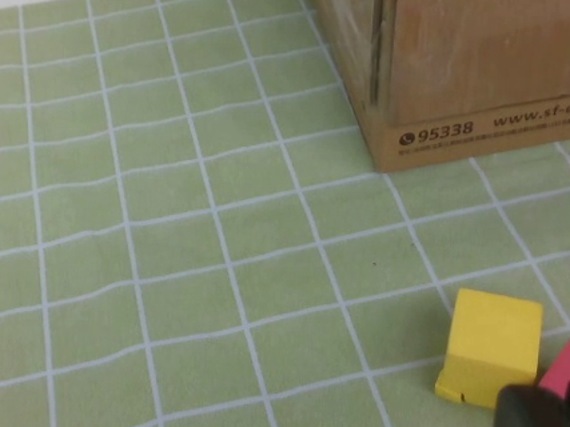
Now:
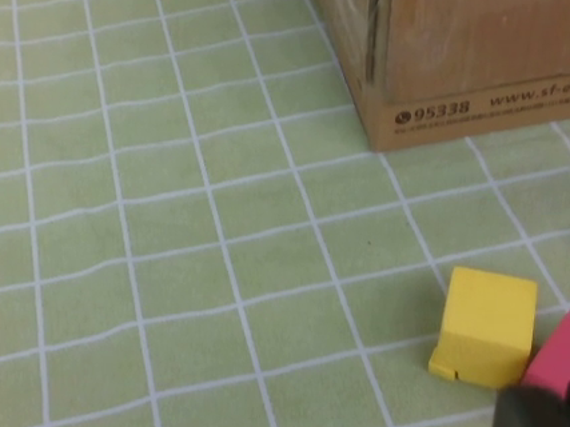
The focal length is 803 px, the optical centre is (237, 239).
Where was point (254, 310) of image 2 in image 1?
[260, 332]
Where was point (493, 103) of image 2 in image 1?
[496, 124]
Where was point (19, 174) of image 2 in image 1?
[26, 196]
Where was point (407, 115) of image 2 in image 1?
[411, 136]
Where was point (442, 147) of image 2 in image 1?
[446, 167]
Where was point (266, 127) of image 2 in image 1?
[271, 148]
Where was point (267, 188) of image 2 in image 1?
[273, 210]
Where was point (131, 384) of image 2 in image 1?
[138, 407]
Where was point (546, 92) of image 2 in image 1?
[549, 113]
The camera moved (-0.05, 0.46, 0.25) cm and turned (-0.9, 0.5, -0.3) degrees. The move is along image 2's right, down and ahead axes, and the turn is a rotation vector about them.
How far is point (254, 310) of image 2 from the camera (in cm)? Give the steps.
In image 1: (260, 332)
Lens distortion: small
Without the rotation = (260, 332) rotated by (0.9, -0.5, 0.3) degrees = (253, 319)
Disparity in y = 319 − 310 = 9 px, too small to triangulate
Depth by eye ≈ 40.3 cm
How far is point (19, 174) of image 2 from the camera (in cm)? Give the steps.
In image 1: (26, 196)
Lens distortion: small
Without the rotation = (26, 196) rotated by (0.9, -0.5, 0.3) degrees = (19, 182)
Disparity in y = 182 − 174 = 8 px, too small to triangulate
Depth by eye ≈ 47.8 cm
